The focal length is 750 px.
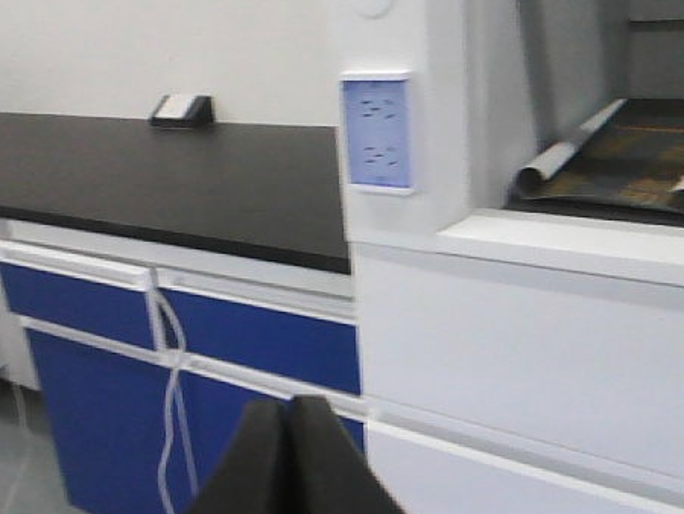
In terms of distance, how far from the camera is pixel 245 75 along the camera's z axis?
60.60 inches

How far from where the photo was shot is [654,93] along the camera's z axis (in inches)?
52.42

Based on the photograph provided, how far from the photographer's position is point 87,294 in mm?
1187

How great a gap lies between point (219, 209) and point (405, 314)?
1.334 feet

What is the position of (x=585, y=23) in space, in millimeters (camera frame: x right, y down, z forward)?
(334, -322, 1073)

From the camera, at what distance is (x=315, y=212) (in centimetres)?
103.4

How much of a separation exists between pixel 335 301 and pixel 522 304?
10.67 inches

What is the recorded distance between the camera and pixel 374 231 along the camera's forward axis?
753 mm

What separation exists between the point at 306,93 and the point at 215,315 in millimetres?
611

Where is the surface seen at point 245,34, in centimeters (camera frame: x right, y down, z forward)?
(-19.4, -44.8, 150.2)

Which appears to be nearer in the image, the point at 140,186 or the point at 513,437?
the point at 513,437

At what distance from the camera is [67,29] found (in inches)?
67.86

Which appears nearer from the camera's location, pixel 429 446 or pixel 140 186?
pixel 429 446

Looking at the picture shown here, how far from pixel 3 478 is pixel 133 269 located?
87.8cm

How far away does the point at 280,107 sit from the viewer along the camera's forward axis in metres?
1.529

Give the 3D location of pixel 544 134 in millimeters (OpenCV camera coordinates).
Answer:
(250, -152, 959)

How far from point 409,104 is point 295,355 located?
0.430 meters

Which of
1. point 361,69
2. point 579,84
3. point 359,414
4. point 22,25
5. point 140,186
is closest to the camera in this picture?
point 361,69

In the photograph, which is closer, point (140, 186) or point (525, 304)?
point (525, 304)

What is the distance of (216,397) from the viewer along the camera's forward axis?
1.146 meters

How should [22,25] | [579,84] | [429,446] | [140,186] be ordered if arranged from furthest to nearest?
[22,25]
[140,186]
[579,84]
[429,446]

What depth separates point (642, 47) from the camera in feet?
4.326

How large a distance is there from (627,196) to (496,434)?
275 millimetres
